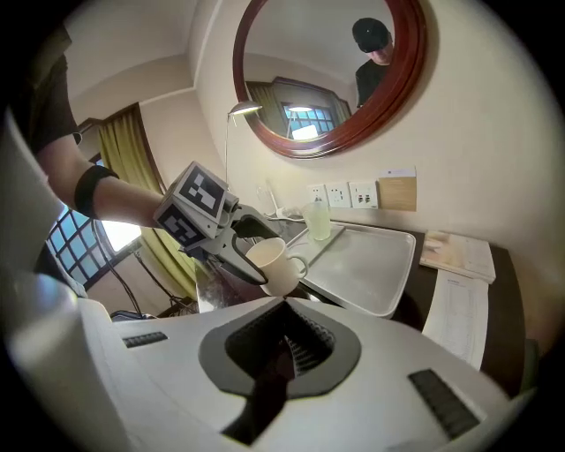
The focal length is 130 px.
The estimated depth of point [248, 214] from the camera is 9.5 in.
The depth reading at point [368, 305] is 7.3 in.
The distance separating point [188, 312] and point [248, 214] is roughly 68.2 in.
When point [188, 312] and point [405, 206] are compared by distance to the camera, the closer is point [405, 206].
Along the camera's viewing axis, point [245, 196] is 45.2 in out.
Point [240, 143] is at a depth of 30.4 in.
